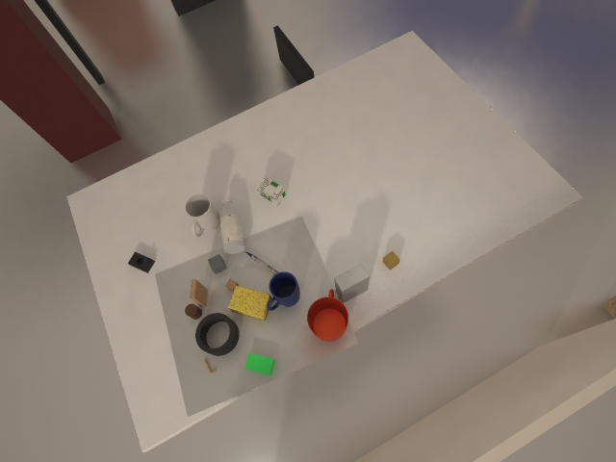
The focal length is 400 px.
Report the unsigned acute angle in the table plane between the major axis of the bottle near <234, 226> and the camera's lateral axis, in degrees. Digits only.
78

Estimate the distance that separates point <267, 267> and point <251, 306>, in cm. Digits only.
12.3

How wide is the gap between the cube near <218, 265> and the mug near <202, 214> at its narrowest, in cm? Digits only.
7.8

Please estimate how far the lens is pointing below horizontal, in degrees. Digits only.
64

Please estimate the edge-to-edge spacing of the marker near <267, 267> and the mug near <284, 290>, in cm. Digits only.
1.0

